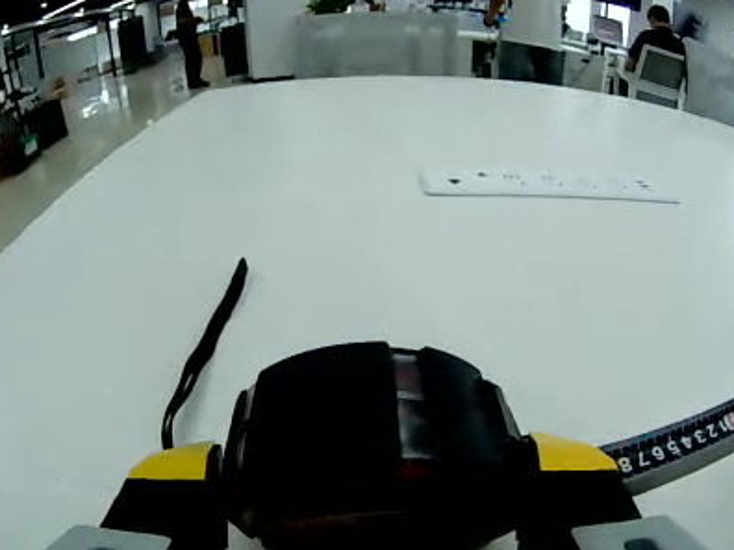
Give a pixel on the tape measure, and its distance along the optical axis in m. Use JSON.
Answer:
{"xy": [375, 437], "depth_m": 0.076}

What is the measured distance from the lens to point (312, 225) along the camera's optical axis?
30.0 cm

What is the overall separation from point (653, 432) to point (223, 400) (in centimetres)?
21.3

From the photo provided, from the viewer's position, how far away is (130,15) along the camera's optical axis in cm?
421.7

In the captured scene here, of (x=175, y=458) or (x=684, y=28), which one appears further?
(x=684, y=28)

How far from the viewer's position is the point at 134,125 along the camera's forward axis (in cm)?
315.9

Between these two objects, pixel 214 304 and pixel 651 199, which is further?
pixel 651 199

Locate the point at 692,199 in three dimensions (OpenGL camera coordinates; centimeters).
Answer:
(38.3, 8.4, -33.9)

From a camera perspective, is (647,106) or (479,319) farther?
(647,106)

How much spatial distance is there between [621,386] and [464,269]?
12.5cm

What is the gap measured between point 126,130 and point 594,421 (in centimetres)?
402.9

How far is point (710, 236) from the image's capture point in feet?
0.91

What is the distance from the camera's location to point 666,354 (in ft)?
0.59

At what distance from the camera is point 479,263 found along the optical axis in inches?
10.12

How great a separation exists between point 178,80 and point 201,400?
5.32 meters

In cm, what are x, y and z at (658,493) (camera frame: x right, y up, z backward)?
(12.8, -10.2, -11.9)

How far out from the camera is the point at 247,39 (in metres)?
4.24

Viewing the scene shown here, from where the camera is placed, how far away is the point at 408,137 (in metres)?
0.45
